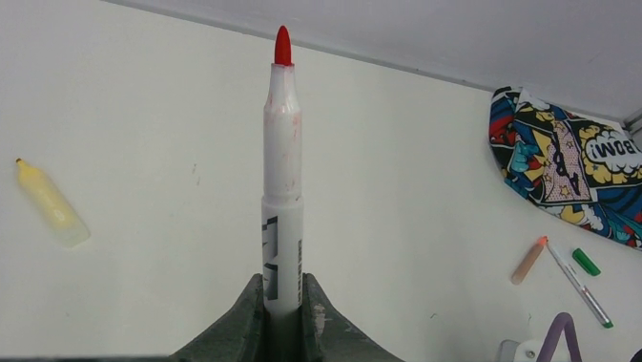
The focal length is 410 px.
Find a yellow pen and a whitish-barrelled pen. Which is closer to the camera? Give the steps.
Yellow pen: pixel (51, 202), depth ≈ 37.6 cm
Whitish-barrelled pen: pixel (283, 190), depth ≈ 8.9 cm
Depths: 8.9 < 37.6
Closer: whitish-barrelled pen
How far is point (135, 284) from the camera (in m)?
0.38
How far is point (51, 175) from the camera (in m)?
0.40
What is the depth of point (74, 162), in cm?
41.1
